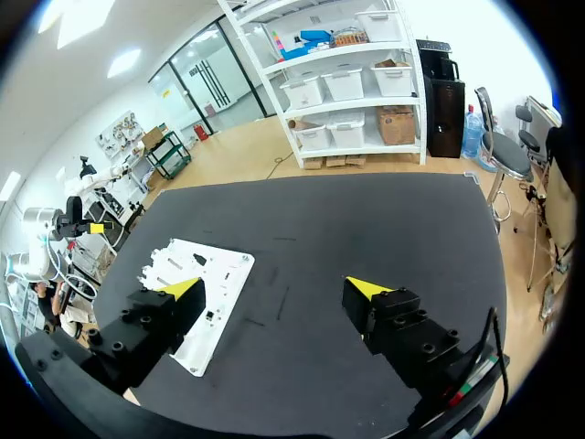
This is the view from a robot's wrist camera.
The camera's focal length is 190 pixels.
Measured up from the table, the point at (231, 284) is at 2.7 cm.
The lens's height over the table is 27.9 cm.
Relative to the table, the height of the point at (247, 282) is 0.0 cm.
